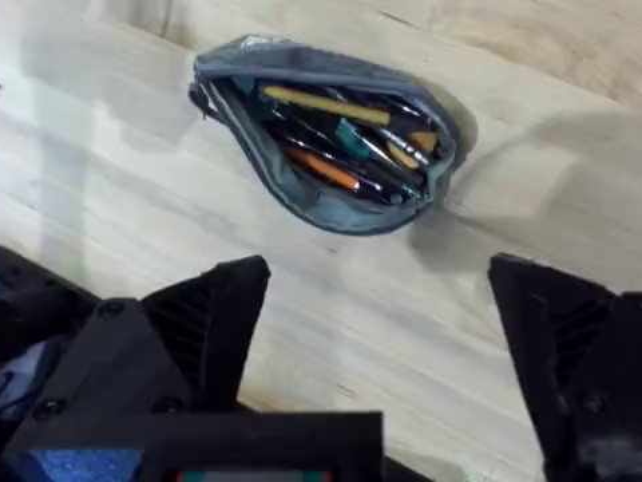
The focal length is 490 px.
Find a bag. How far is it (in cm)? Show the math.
Position in the image: (257, 58)
Opposite edges: (197, 105), (450, 174)
Size in pixels = sqrt((450 - 197)^2 + (174 - 105)^2) = 262 px
Physical size: about 20.6 cm
Depth = focal length * physical size / size in pixels = 490 * 20.6 / 262 = 38.5 cm
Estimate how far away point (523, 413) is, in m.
0.441
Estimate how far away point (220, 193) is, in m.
0.485
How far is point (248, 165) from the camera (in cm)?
47.1
